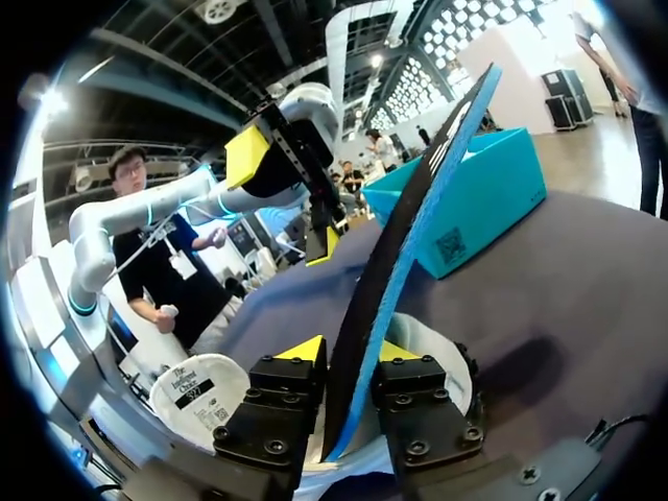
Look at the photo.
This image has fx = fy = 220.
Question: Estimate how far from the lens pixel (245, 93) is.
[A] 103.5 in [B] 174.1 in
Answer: B

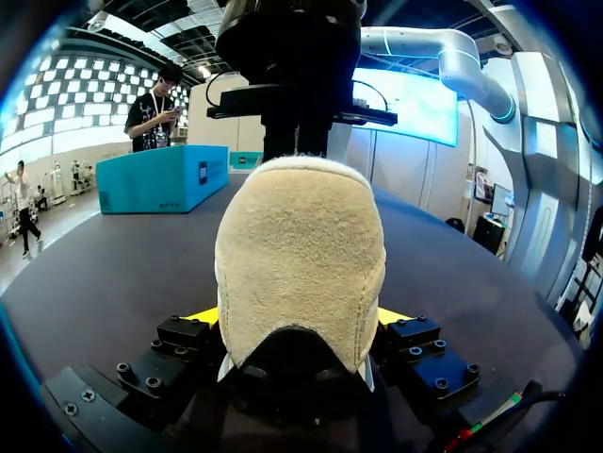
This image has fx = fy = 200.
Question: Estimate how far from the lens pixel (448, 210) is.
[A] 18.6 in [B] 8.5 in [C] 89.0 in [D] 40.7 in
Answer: C

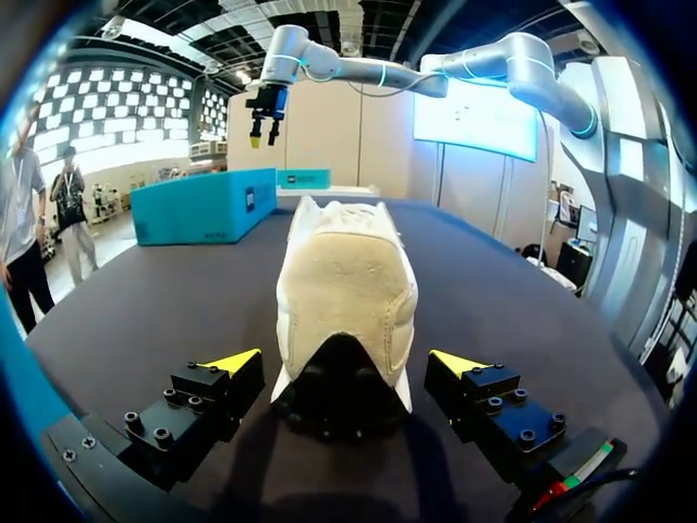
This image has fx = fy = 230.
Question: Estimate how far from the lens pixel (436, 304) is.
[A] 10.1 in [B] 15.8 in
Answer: A

